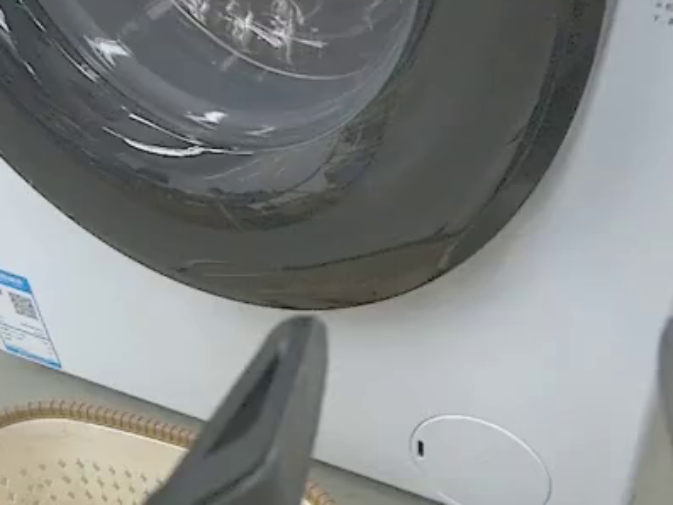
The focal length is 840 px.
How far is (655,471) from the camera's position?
0.70 meters

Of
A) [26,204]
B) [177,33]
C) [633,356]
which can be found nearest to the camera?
[633,356]

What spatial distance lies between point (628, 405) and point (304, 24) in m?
0.32

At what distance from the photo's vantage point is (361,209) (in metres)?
0.48

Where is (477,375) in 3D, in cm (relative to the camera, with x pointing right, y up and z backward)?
(9.6, -8.4, -56.3)

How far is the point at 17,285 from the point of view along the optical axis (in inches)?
30.47

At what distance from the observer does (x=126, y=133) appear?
57.6 centimetres

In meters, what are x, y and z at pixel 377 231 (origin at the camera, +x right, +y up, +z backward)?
(0.024, 0.012, -0.476)

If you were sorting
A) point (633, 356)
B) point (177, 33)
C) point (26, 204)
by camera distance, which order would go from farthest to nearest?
1. point (26, 204)
2. point (177, 33)
3. point (633, 356)

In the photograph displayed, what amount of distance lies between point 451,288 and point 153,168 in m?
0.21

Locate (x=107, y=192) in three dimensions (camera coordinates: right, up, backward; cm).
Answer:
(-14.7, 3.9, -58.3)

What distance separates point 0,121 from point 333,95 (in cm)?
23.1

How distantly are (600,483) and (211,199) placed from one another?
0.33 meters

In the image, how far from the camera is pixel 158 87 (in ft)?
1.93

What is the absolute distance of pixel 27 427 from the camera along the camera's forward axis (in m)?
0.62

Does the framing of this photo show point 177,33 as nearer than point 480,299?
No

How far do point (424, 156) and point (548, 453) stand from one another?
0.26 metres

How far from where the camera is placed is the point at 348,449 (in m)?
0.68

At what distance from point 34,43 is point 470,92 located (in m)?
0.31

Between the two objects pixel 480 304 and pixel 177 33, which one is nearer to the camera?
pixel 480 304

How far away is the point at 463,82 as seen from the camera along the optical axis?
407mm

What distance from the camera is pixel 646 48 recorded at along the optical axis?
0.39 m

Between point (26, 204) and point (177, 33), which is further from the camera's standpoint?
point (26, 204)
